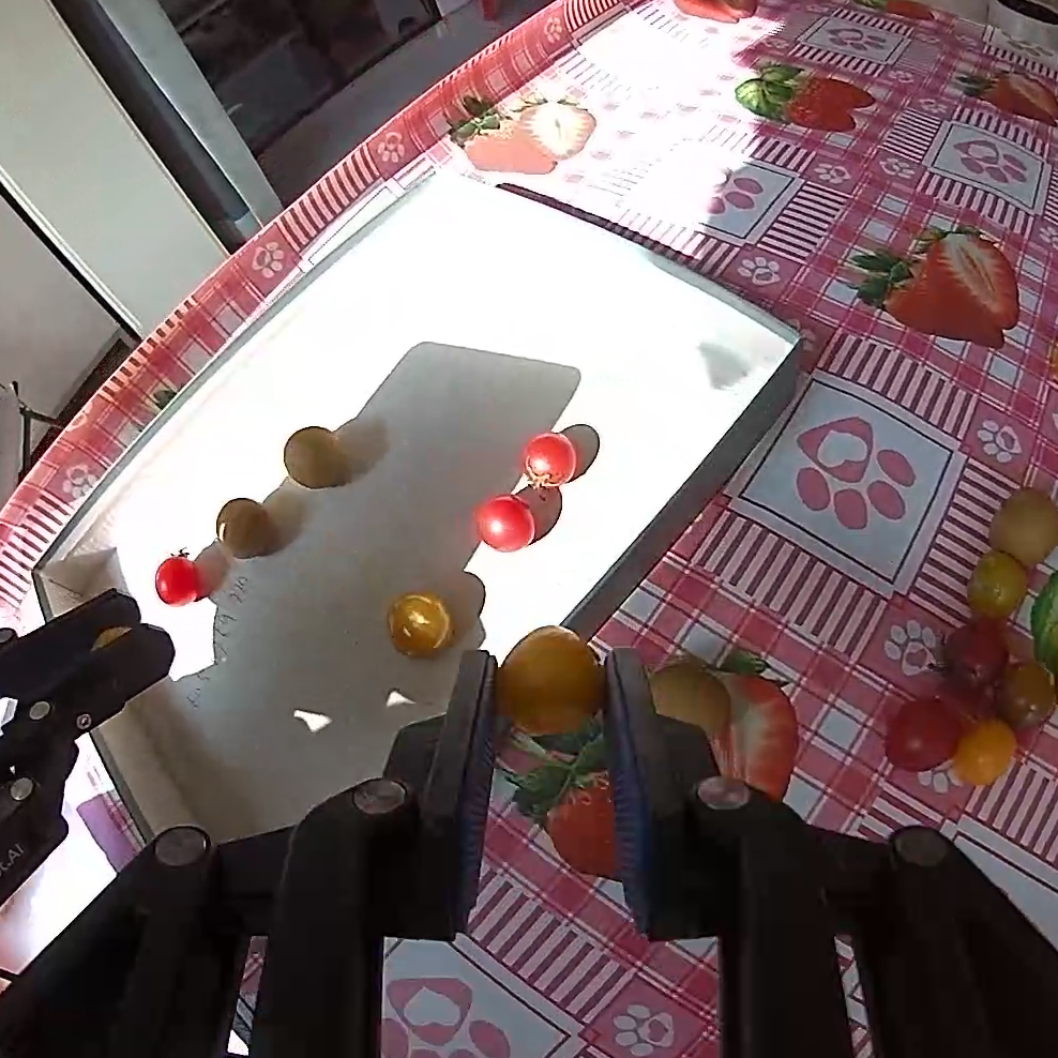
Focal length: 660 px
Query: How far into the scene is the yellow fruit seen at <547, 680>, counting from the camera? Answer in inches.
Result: 4.7
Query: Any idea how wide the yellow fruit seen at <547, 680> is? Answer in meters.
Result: 0.020
